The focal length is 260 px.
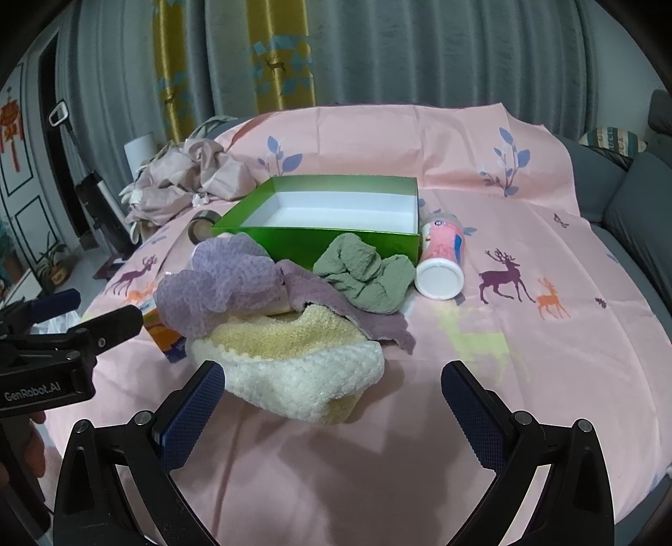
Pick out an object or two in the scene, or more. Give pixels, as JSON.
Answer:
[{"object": "curtains", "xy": [378, 55]}]

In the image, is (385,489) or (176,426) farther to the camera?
(385,489)

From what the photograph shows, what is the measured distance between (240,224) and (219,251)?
0.185m

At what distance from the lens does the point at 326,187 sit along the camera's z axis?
1.483 ft

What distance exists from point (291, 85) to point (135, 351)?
1.044 meters

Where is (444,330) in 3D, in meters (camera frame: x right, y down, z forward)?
(0.114, 0.044, 0.248)

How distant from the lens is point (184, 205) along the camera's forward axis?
54.7 cm

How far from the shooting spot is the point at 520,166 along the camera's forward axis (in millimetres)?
465

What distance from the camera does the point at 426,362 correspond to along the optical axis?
0.222 metres

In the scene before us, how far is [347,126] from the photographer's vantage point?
542 mm

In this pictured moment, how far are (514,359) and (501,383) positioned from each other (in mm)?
34

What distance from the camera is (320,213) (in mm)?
469

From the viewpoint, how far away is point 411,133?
1.713 ft

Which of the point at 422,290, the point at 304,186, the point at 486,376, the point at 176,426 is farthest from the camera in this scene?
the point at 304,186

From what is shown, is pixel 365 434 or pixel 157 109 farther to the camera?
pixel 157 109

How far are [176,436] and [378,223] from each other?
416 millimetres

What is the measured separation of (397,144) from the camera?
0.537m

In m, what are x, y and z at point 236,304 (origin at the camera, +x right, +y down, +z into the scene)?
(-0.069, 0.012, 0.176)
